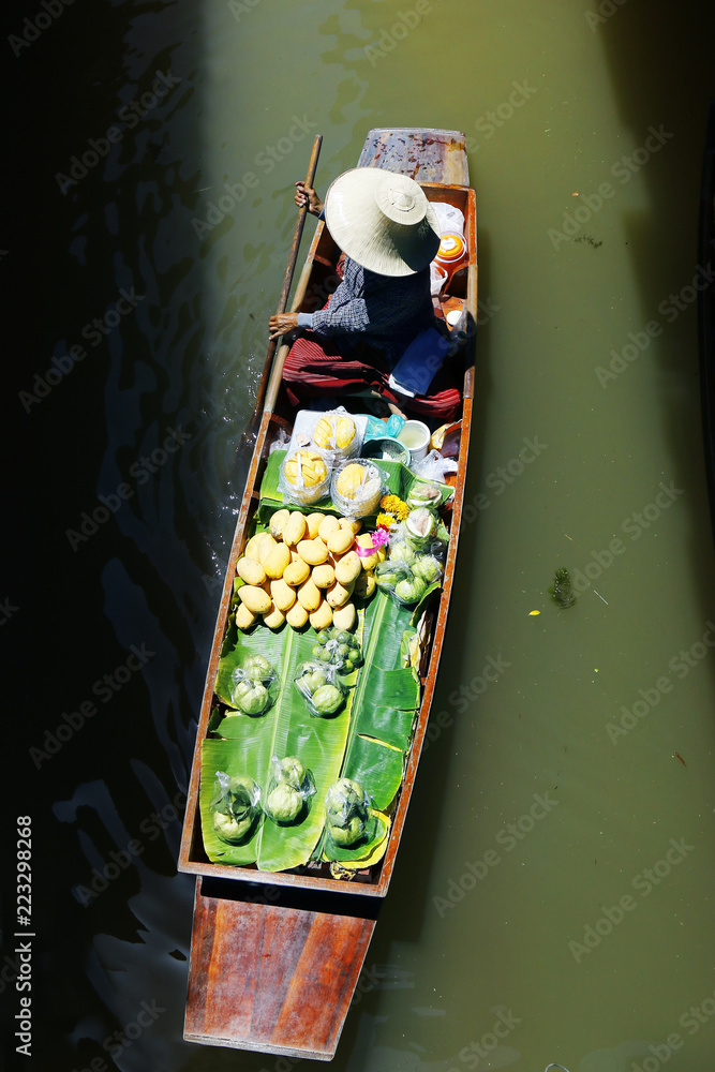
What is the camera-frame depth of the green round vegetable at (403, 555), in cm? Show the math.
Edges: (404, 540), (404, 565)
Real size parallel to the image plane ≈ 13.4 cm
Size in the image = 565 - 540 = 25 px
Focal length ≈ 700 px
Distance = focal length · real size / size in the image = 700 · 13.4 / 25 = 375.2 cm
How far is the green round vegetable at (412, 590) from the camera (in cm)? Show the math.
Edges: (394, 590), (425, 590)
Real size parallel to the image plane ≈ 15.9 cm
Size in the image = 425 - 394 = 31 px
Distance = focal length · real size / size in the image = 700 · 15.9 / 31 = 359.0 cm
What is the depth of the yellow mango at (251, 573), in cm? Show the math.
Edges: (236, 571), (264, 571)
Real size parallel to the image plane ≈ 14.3 cm
Size in the image = 264 - 236 = 28 px
Distance = focal length · real size / size in the image = 700 · 14.3 / 28 = 357.5 cm
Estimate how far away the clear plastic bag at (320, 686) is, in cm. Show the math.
Edges: (318, 661), (318, 716)
Real size parallel to the image plane ≈ 27.1 cm
Size in the image = 716 - 661 = 55 px
Distance = focal length · real size / size in the image = 700 · 27.1 / 55 = 344.9 cm
